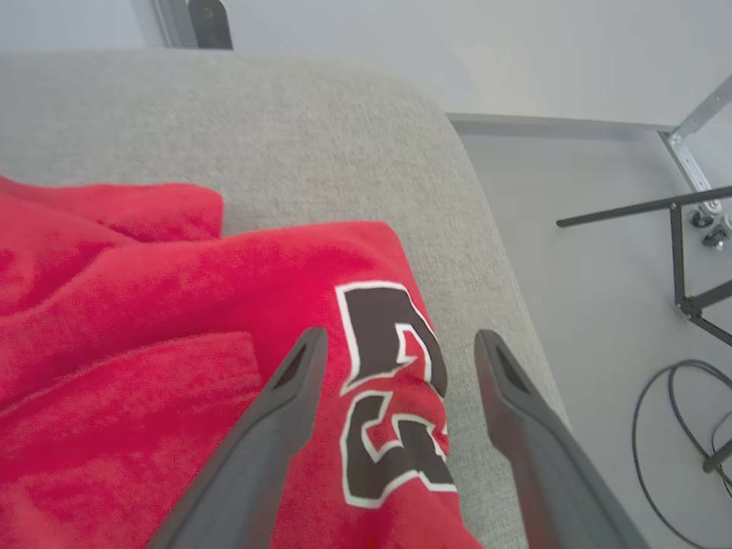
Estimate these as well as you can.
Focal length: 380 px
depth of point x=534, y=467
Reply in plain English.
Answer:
2.6 in, roughly.
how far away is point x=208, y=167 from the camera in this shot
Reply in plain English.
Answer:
It's about 9.2 in away.
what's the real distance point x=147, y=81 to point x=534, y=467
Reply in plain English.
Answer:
Just about 12.3 in.
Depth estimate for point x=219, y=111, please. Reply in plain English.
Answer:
Depth: 10.1 in.
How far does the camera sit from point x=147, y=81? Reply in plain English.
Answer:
About 10.3 in.
